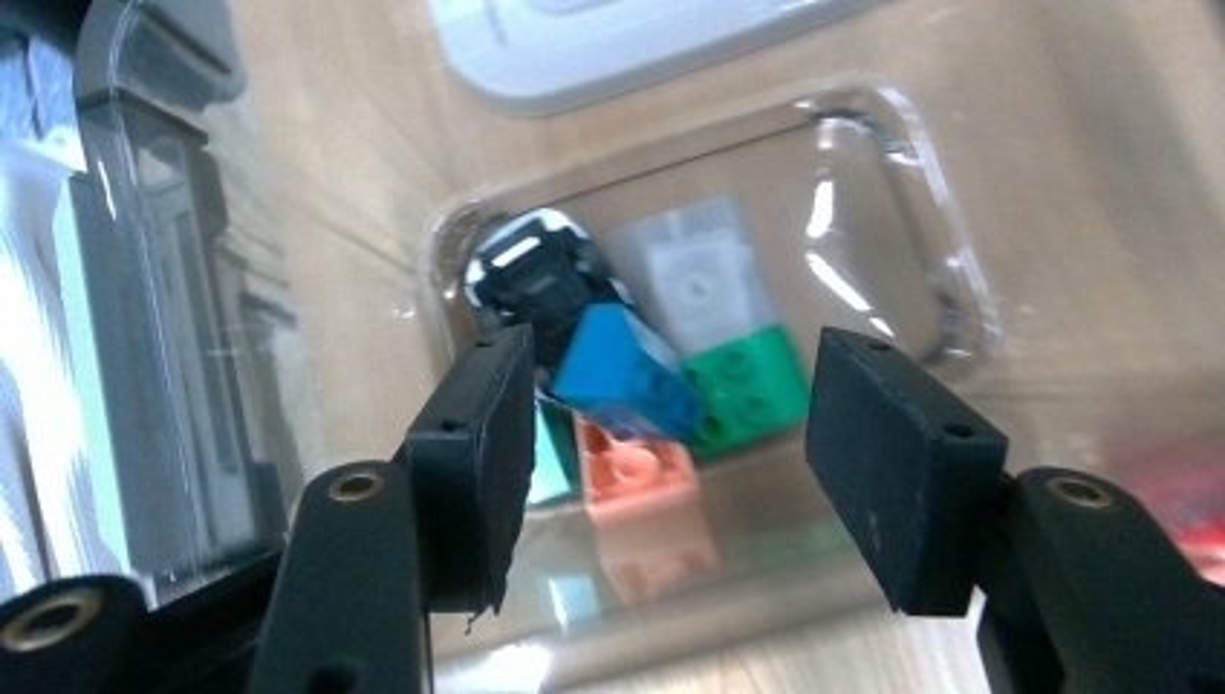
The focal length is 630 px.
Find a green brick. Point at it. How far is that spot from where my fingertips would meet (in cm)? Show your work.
Where the fingertips would meet: at (660, 382), depth: about 11.2 cm
Green brick: at (743, 388), depth: about 20.5 cm
Ahead = object depth - fingertip depth = 20.5 - 11.2 = 9.3 cm
Right of the fingertips: about 3.5 cm
Down from the fingertips: about 0.8 cm
Straight-line distance = sqrt(ahead^2 + right^2 + down^2) = sqrt(9.3^2 + 3.5^2 + 0.8^2) = 10.0 cm
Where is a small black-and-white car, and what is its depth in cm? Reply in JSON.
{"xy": [535, 270], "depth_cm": 18.9}
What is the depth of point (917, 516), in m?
0.073
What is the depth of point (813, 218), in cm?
23.5
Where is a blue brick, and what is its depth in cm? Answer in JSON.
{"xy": [622, 380], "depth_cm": 17.0}
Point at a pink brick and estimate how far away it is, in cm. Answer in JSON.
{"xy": [637, 484], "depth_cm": 18.2}
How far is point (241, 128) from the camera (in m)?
0.264
